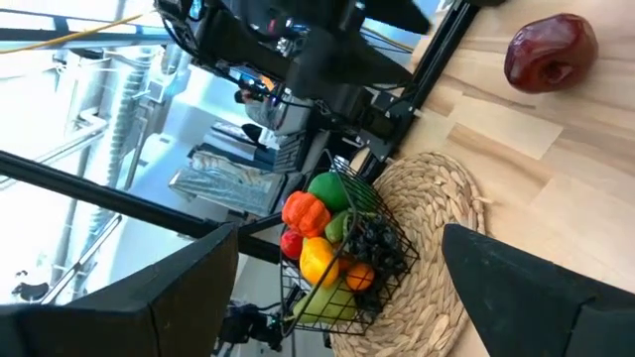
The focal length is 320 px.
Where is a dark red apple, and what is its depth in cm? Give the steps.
Pixel: (551, 52)
Opposite edges: (538, 20), (561, 89)
Span in the image = √((561 − 538)² + (89 − 20)²) = 73 px
Real span ≈ 7.5 cm
Distance = focal length × real span ÷ span in the image = 320 × 7.5 ÷ 73 = 32.9 cm
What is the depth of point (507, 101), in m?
0.424
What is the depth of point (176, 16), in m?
0.430
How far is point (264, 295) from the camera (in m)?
3.654
